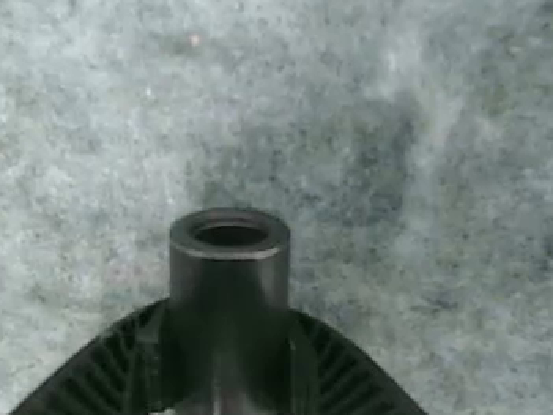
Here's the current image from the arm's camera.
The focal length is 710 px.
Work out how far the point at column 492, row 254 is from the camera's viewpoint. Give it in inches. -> It's about 5.2in away.
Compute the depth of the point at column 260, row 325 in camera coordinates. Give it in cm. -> The depth is 11.0cm.
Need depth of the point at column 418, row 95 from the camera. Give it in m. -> Maybe 0.127m.
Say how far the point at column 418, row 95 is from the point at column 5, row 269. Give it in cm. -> Looks like 8.2cm.
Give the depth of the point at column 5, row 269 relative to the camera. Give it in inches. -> Maybe 5.2in.
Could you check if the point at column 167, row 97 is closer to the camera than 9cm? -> no
